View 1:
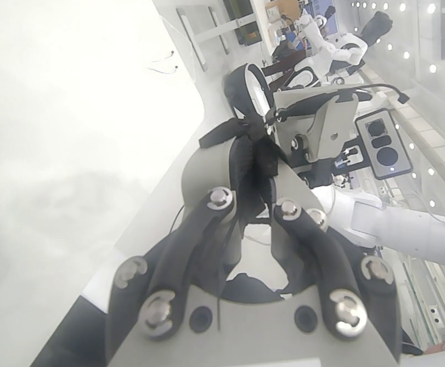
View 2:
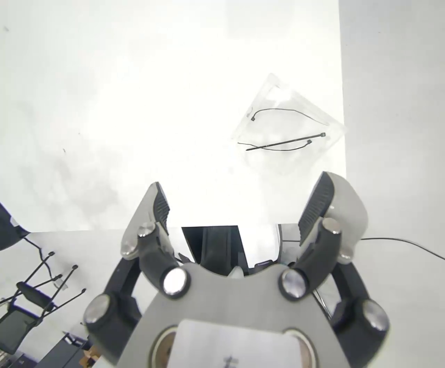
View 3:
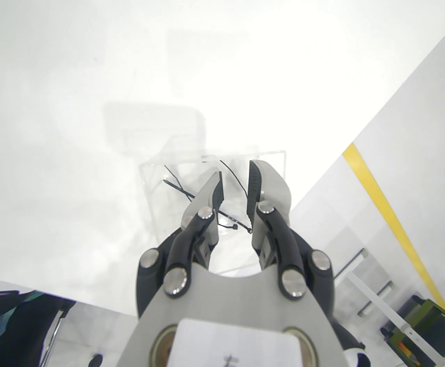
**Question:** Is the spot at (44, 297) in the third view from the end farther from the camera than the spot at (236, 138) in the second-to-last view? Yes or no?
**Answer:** Yes

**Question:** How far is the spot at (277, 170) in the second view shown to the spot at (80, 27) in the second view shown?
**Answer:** ~0.358 m

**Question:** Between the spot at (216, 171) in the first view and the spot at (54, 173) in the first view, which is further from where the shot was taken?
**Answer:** The spot at (54, 173) in the first view

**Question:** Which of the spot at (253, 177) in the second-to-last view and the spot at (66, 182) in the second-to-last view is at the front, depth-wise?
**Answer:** The spot at (253, 177) in the second-to-last view

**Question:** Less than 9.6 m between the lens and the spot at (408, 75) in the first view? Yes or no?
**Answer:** Yes

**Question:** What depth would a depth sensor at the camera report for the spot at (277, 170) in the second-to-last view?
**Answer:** ~0.222 m

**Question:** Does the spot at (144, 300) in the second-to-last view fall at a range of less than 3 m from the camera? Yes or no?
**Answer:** Yes

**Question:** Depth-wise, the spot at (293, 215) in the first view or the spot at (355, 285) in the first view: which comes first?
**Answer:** The spot at (355, 285) in the first view

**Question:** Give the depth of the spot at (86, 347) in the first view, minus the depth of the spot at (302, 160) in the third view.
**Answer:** 0.157 m

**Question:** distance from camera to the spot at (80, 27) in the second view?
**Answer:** ~0.227 m

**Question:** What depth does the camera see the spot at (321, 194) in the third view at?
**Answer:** ~1.042 m

